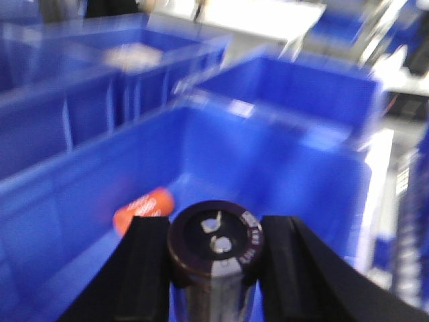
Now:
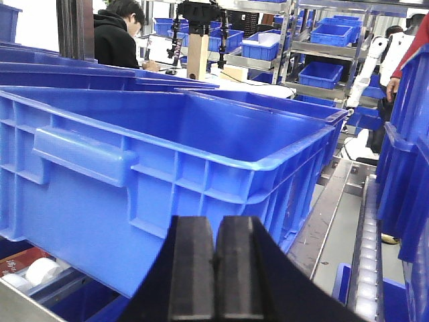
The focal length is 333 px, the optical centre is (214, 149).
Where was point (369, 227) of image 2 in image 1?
[406, 264]
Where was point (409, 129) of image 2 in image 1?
out of view
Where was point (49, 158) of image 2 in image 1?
out of view
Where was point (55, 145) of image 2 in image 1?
out of view
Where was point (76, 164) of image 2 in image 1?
out of view
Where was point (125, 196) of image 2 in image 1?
out of view
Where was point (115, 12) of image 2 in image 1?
out of view
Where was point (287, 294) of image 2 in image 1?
on the gripper
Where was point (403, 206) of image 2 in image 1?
out of view
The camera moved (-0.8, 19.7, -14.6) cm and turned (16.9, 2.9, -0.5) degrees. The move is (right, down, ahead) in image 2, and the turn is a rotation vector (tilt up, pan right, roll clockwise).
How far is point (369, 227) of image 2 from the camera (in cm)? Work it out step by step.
In image 1: (406, 264)
Lens distortion: small
Corrected for the turn = (406, 264) rotated by (-16.9, -2.9, 0.5) degrees = (412, 387)
Disparity in y = 387 - 227 = 160 px
Pixels from centre = 387 - 149 = 238 px
Depth = (focal length * move down - pixels from centre * move ahead) / disparity = (333 * 19.7 - 238 * (-14.6)) / 160 = (6560.1 - (-3474.8)) / 160 = 10034.9 / 160 = 62.7 cm
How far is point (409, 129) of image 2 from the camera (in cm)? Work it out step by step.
In image 1: out of view, so can't triangulate
Estimated depth: about 57.4 cm
